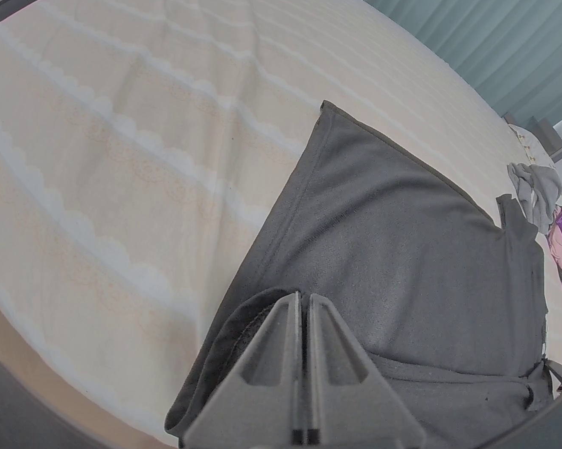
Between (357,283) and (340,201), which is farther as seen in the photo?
(340,201)

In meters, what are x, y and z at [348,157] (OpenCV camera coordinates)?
(0.064, -0.063, 0.199)

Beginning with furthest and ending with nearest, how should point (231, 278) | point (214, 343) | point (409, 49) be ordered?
1. point (409, 49)
2. point (231, 278)
3. point (214, 343)

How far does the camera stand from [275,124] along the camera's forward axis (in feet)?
0.632

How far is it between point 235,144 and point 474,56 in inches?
67.47

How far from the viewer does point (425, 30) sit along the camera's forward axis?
2.788ft

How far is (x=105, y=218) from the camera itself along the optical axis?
0.123 m

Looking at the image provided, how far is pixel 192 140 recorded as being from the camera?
15.9cm

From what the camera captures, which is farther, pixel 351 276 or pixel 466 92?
pixel 466 92

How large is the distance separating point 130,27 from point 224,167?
0.237 m

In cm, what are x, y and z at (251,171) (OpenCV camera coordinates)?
(-2.3, -4.0, 16.8)

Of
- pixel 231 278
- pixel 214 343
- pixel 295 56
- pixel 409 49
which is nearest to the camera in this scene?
pixel 214 343

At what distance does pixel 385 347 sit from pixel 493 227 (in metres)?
0.292

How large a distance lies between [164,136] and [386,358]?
23.6cm

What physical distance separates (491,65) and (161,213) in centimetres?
185.8

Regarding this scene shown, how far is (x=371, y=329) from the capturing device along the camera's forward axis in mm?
148

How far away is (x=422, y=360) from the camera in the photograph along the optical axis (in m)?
0.150

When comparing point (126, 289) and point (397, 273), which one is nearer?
point (126, 289)

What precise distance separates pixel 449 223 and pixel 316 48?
1.046ft

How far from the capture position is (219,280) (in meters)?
0.136

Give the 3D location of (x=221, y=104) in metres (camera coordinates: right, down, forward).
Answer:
(-0.056, -0.106, 0.179)

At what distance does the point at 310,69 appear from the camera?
0.803ft

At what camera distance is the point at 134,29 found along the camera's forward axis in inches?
6.89
